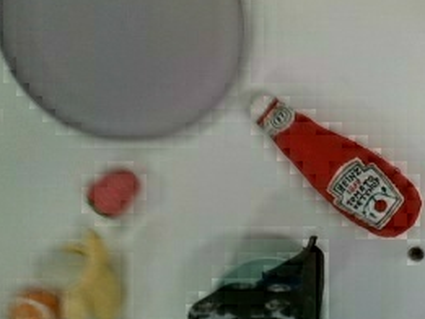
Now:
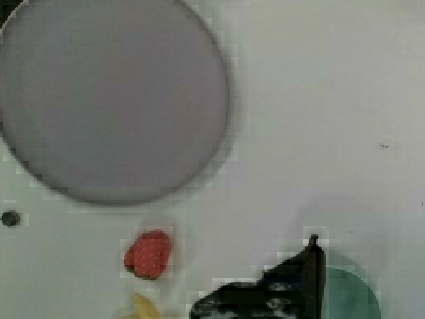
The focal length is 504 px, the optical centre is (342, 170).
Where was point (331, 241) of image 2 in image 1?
[299, 235]
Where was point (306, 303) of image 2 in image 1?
on the gripper
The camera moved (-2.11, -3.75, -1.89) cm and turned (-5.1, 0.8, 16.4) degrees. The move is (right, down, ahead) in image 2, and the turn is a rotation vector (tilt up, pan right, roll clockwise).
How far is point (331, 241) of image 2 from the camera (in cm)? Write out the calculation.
Match in image 1: (299, 235)
Lens distortion: small
Corrected for the turn = (299, 235) rotated by (5.1, -0.8, -16.4) degrees = (306, 201)
Shift in y = 201 - 241 = -40 px
Pixels from centre = 201 - 170 = 31 px
Depth = (focal length * move down - pixels from centre * move ahead) / shift = (504 * (-3.75) - 31 * (-1.89)) / (-40) = (-1890 - (-58.59)) / (-40) = -1831.41 / (-40) = 45.8 cm
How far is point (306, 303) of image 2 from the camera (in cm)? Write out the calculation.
Match in image 1: it moves with the camera, so can't triangulate
Estimated depth ≈ 11.7 cm
